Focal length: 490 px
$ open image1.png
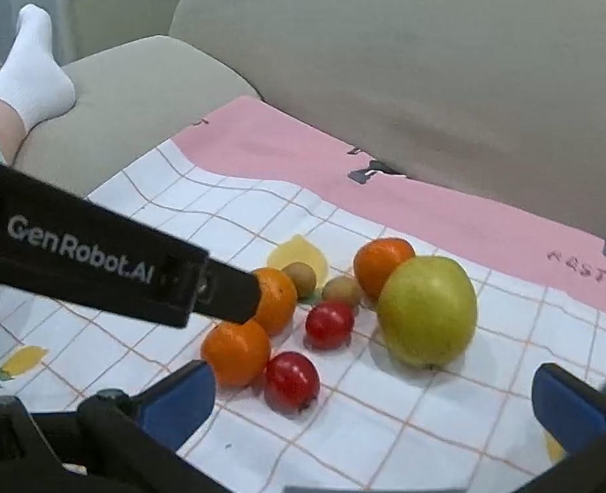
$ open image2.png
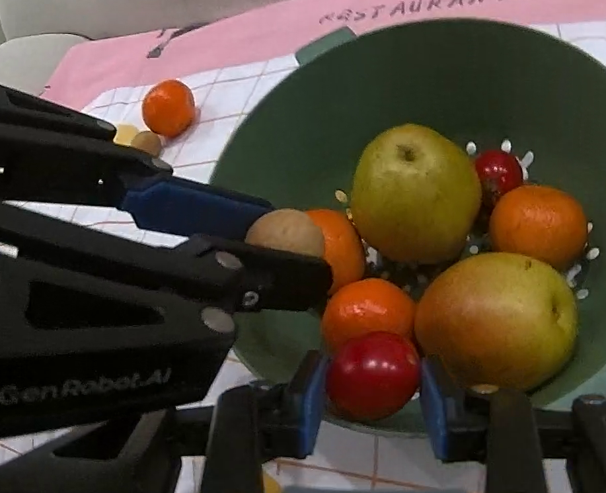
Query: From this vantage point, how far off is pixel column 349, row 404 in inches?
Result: About 5 inches.
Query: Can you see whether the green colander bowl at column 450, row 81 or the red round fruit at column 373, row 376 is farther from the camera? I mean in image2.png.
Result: The green colander bowl.
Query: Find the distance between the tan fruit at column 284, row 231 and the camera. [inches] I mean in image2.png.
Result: About 6 inches.
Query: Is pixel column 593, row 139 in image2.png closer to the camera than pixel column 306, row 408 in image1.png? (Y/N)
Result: Y.
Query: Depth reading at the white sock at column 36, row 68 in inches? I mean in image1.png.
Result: About 19 inches.
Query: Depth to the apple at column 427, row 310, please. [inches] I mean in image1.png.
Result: About 11 inches.
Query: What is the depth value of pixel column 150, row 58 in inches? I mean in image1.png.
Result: About 24 inches.
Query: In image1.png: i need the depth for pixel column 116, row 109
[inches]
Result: About 21 inches.
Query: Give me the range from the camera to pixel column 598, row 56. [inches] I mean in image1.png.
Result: About 15 inches.
